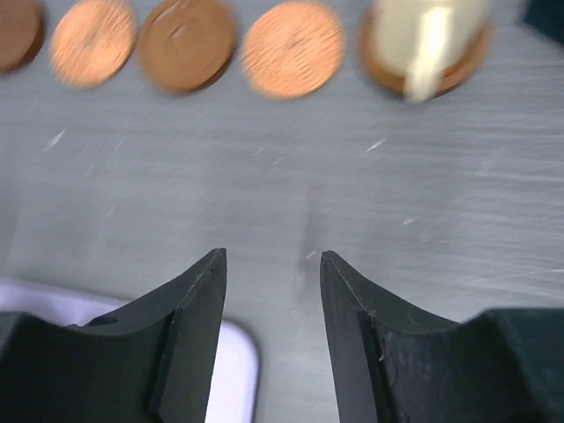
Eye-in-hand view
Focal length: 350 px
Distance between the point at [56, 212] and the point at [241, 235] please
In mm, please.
210 mm.
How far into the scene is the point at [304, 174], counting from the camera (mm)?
315 mm.
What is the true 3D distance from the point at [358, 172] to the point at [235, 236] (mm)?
125 mm.
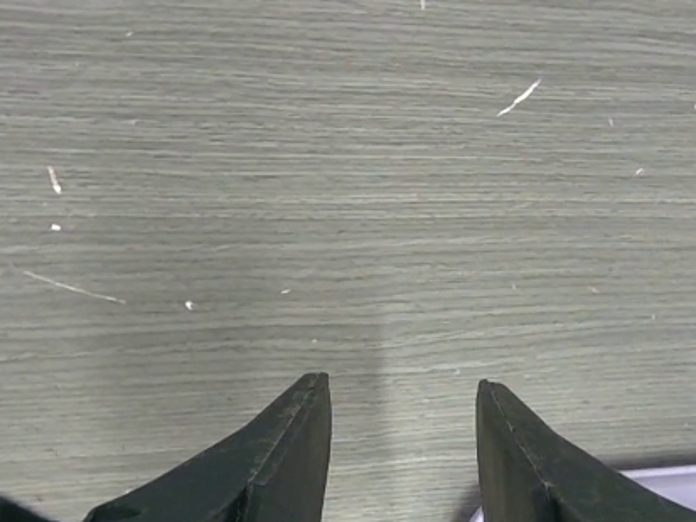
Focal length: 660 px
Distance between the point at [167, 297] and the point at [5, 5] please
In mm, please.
124 mm.
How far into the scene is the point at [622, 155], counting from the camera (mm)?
280 mm.
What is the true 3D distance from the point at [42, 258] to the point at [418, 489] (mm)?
166 mm.
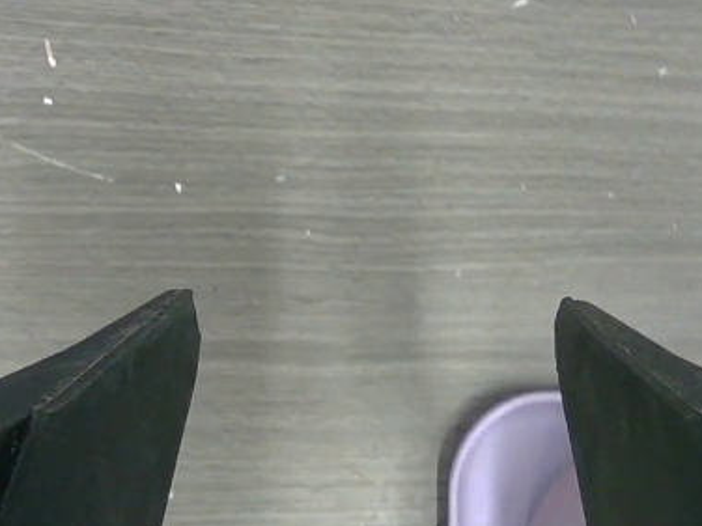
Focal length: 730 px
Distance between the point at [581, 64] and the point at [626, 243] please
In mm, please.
73 mm.
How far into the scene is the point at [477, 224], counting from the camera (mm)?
275 mm.
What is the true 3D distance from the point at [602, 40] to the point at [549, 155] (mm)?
53 mm.
